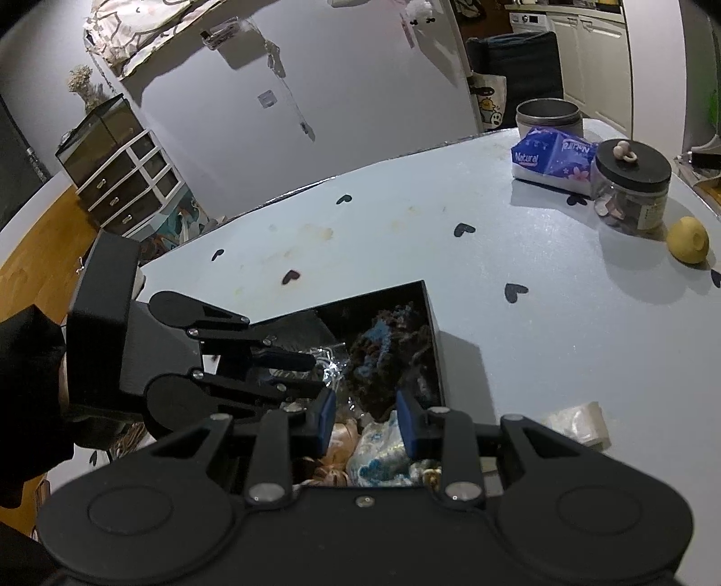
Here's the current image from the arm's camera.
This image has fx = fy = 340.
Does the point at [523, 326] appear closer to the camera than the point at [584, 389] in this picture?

no

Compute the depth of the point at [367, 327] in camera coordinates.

30.2 centimetres

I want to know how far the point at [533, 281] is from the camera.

30.7 centimetres

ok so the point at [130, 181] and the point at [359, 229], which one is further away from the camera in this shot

the point at [130, 181]

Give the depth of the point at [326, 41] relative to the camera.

80.8 centimetres

